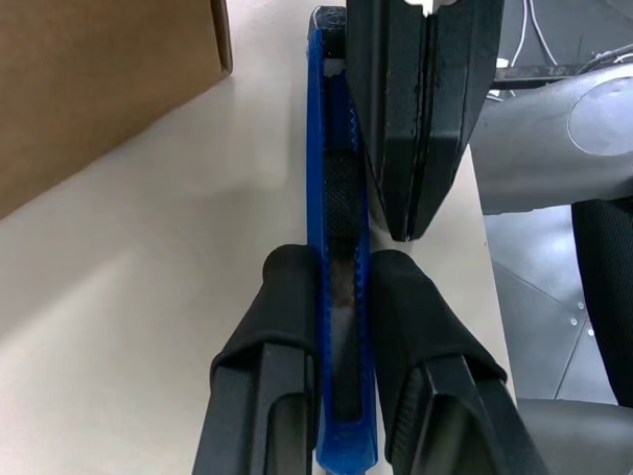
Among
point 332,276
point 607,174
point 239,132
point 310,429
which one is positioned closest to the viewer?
point 310,429

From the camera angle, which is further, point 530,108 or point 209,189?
point 530,108

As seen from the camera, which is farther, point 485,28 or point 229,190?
point 229,190

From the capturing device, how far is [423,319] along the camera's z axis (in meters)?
0.069

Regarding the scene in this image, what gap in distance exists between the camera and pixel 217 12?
104 mm

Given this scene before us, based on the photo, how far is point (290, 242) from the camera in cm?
11.5

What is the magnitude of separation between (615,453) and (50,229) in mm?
345

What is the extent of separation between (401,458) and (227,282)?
65 mm

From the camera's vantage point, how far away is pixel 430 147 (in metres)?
0.080

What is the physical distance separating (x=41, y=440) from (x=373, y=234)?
0.103 meters

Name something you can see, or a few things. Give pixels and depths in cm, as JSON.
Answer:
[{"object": "blue cutter", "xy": [336, 305], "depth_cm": 9.2}]

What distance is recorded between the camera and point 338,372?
86mm

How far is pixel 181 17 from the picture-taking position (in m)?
0.097

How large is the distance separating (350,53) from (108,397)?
0.340 feet

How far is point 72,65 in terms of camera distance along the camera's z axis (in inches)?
3.44

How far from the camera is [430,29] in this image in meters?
0.074

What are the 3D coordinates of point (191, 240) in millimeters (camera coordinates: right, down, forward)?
(-36, 1, 117)

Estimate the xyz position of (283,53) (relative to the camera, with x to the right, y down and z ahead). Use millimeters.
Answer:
(-11, -61, 136)
